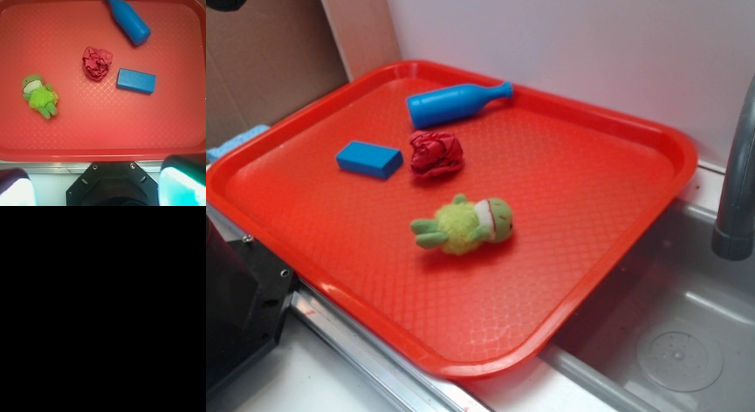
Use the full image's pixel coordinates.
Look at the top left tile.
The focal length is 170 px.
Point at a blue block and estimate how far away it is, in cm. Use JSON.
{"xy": [136, 80], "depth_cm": 28.5}
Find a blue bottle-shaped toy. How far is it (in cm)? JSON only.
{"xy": [127, 19], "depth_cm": 27.6}
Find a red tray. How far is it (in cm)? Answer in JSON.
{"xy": [97, 137], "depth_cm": 29.3}
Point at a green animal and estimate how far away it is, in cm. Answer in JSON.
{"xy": [39, 94], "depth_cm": 25.4}
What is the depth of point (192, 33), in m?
0.31
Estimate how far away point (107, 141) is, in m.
0.29
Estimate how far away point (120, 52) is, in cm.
30.1
